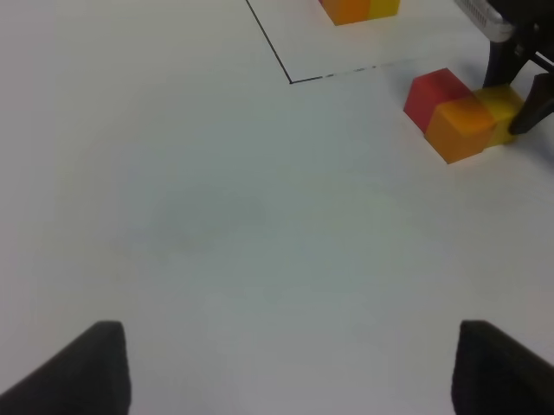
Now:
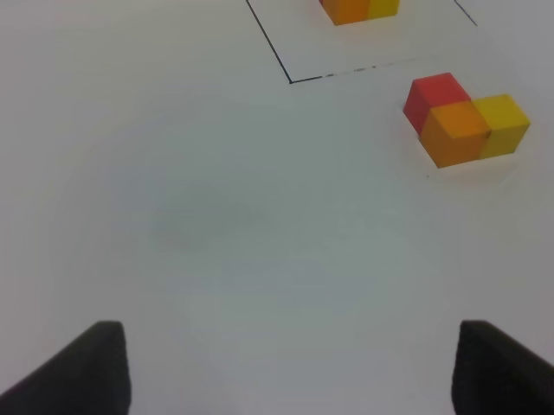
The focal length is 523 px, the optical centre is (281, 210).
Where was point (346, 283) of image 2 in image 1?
[349, 281]
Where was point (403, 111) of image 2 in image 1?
[404, 109]
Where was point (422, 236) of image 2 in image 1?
[426, 233]
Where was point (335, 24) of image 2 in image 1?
[335, 24]
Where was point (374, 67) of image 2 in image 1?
[375, 66]
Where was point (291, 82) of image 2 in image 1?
[291, 82]
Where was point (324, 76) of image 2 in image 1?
[324, 76]
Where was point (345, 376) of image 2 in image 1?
[349, 375]
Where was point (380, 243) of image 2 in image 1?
[383, 241]
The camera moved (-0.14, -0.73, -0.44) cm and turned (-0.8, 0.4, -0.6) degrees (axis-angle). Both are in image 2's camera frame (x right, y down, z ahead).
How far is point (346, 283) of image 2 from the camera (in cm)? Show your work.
In image 1: (349, 281)
Lens distortion: small
With the camera's turn undone = (349, 281) rotated by (0.8, -0.4, 0.6) degrees = (344, 274)
Parallax in y = 274 − 283 = -9 px, too small to triangulate
Estimated depth ≈ 39.7 cm
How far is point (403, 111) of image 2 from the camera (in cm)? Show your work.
In image 1: (404, 109)
Lens distortion: small
With the camera's turn undone = (404, 109) rotated by (0.8, -0.4, 0.6) degrees = (402, 103)
Parallax in y = 103 − 111 = -8 px, too small to triangulate
Estimated depth ≈ 51.5 cm
